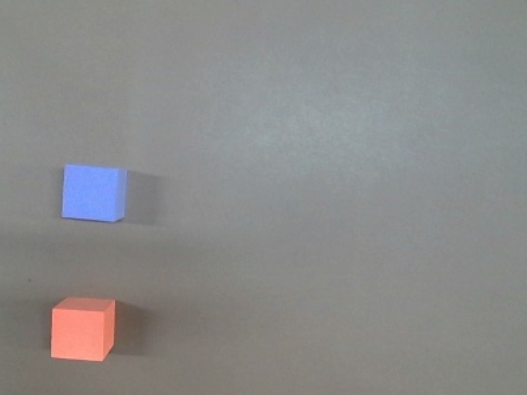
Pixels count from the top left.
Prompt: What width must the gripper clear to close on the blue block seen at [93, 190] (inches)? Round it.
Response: Approximately 3 inches.

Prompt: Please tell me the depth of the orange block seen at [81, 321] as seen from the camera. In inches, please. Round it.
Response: Approximately 23 inches.

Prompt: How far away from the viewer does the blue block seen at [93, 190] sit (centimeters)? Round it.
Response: Approximately 57 centimeters.

